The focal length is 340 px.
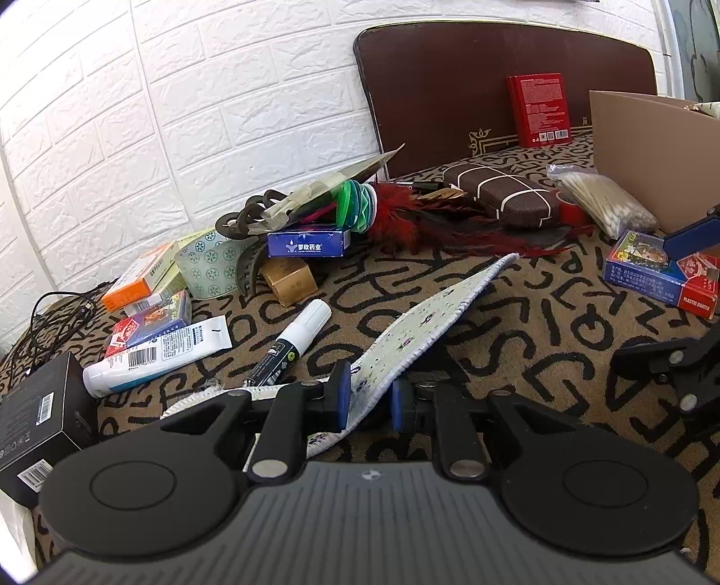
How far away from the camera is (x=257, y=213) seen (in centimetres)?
23.2

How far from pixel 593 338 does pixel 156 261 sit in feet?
1.14

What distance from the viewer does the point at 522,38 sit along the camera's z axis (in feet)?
1.22

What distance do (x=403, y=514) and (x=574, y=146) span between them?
54.4 cm

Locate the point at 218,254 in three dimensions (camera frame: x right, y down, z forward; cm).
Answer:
(-11.9, -3.5, 24.5)

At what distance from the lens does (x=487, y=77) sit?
0.40m

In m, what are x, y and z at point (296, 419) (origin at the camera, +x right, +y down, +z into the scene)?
(-0.019, 0.031, 0.081)

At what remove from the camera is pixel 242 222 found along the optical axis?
0.741ft

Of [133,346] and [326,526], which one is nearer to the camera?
[326,526]

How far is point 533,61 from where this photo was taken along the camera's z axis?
39.3 cm

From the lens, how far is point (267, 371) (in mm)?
162

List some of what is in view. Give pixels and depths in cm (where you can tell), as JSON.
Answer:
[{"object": "blue medicine box", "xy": [308, 245], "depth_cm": 21.1}, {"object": "white marker", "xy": [293, 342], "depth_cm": 17.8}, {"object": "pale patterned insole", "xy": [419, 315], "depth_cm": 15.3}, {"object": "tube", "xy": [153, 356], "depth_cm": 18.8}, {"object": "black box", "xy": [36, 423]}, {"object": "cardboard container", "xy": [653, 149]}]

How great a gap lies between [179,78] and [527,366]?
485 millimetres

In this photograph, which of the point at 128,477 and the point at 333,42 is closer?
the point at 128,477

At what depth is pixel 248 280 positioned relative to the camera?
23.8 centimetres

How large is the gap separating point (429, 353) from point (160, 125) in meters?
0.43

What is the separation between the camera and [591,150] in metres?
0.38

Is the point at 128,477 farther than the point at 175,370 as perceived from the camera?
No
